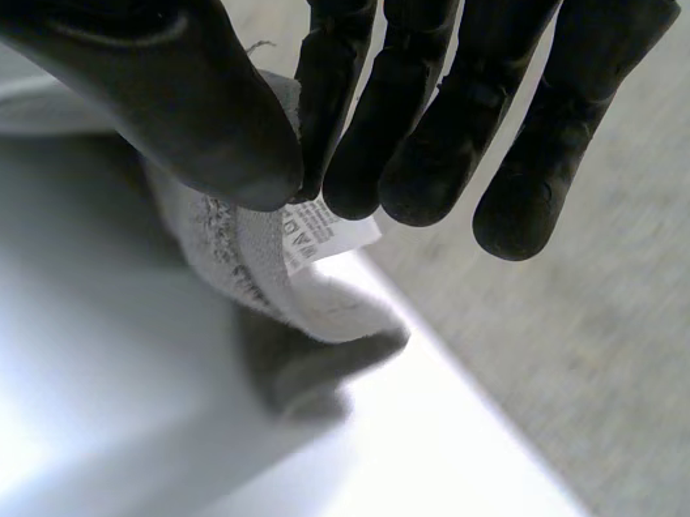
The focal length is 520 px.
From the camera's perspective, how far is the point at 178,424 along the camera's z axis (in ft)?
0.95

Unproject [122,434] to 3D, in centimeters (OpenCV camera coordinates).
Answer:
(-11.3, 8.9, 26.1)

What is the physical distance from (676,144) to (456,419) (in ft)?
1.16

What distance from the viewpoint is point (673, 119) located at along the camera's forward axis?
0.51 meters

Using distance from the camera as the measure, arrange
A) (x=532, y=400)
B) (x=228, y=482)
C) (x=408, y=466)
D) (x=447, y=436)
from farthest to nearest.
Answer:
(x=532, y=400) → (x=447, y=436) → (x=408, y=466) → (x=228, y=482)

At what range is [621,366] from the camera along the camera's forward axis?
540 mm

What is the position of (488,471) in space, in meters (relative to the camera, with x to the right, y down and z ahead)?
(0.136, 0.204, 0.486)

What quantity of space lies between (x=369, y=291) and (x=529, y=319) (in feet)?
0.61

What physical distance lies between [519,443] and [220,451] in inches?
16.04

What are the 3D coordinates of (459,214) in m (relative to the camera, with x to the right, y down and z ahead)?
(0.135, -0.052, 0.608)

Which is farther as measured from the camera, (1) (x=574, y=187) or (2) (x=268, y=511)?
(1) (x=574, y=187)

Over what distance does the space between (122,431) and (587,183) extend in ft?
1.63

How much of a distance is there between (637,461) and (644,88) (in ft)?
1.28

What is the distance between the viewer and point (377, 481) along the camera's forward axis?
36.7 centimetres

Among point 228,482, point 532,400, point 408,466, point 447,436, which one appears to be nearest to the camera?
point 228,482

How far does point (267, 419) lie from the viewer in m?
0.34

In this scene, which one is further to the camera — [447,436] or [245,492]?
[447,436]

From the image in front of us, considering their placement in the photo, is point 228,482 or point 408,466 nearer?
point 228,482

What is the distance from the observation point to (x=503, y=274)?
0.59 metres

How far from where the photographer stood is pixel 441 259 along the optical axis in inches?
24.50

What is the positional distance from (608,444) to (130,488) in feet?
1.65

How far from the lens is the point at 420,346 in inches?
23.15

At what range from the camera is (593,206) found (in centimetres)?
54.2
